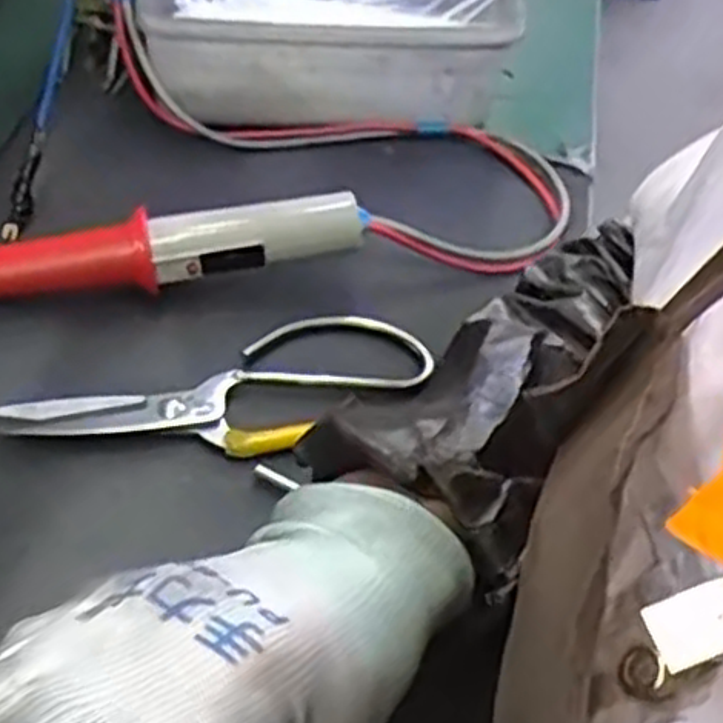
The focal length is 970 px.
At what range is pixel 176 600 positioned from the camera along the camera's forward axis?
20.7 cm

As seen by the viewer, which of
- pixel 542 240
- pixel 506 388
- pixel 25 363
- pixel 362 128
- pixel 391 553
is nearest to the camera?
pixel 391 553

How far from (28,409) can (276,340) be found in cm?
12.1

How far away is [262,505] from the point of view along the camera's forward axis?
407mm

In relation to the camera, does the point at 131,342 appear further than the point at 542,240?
No

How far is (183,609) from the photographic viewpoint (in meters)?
0.205

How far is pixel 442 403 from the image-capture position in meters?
0.317

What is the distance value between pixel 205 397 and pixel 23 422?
0.081 metres

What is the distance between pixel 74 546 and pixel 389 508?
0.167 m

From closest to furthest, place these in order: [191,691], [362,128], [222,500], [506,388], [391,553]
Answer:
[191,691] → [391,553] → [506,388] → [222,500] → [362,128]

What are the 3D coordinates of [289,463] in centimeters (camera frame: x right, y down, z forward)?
(-3.1, 4.5, 41.5)

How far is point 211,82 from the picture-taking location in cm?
58.2

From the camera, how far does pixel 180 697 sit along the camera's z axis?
0.192 metres

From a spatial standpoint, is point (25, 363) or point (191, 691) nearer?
point (191, 691)

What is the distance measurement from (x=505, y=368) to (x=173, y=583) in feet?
0.492

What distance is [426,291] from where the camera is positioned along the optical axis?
20.48 inches

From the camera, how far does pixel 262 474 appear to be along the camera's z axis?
1.350 feet

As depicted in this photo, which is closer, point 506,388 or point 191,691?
point 191,691

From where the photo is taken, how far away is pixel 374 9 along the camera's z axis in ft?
2.193

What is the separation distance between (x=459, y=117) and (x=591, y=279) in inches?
9.77

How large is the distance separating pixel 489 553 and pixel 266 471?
153mm

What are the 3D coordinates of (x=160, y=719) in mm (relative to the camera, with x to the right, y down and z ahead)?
(-41, 73, 189)

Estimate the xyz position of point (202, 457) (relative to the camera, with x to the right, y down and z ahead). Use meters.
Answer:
(-0.070, 0.042, 0.416)
